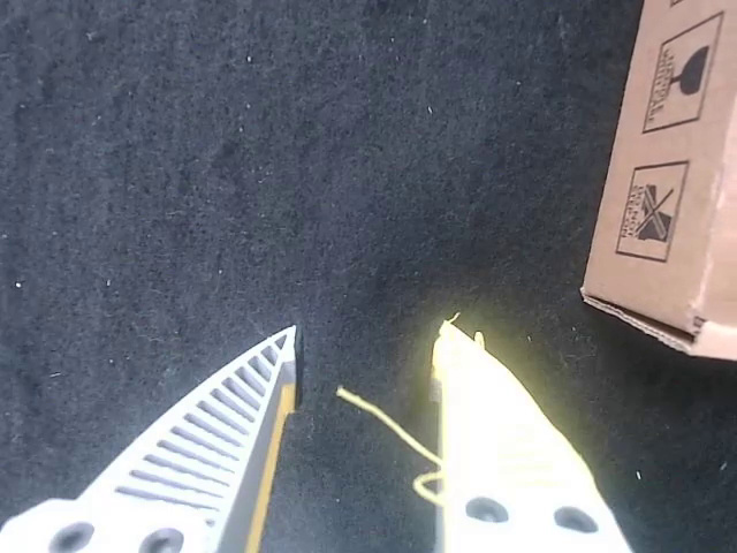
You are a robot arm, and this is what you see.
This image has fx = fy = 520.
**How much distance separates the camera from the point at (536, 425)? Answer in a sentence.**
The range from the camera to the point at (536, 425) is 9.8 cm.

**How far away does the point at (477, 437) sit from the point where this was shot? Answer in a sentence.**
From the viewpoint of this photo, the point at (477, 437) is 9.5 cm away.

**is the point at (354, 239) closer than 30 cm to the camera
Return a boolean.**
True

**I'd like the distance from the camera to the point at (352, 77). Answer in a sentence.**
The z-distance from the camera to the point at (352, 77) is 14.8 cm.

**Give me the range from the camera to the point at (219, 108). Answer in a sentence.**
Seen from the camera, the point at (219, 108) lies at a depth of 14.9 cm.

